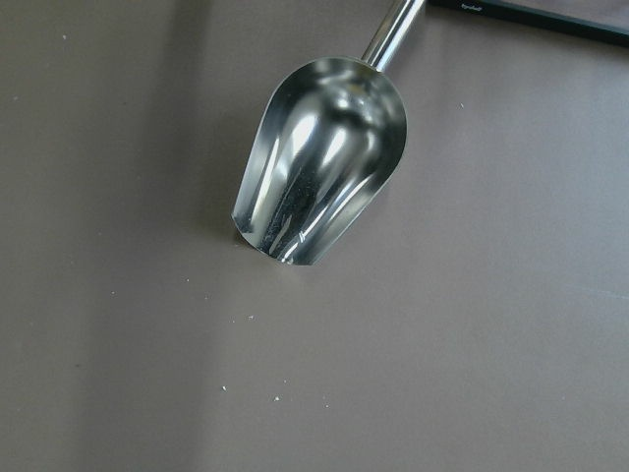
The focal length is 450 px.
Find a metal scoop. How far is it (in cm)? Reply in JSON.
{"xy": [319, 172], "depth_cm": 32.0}
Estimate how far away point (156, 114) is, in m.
0.335
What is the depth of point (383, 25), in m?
0.300
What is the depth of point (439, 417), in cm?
34.6
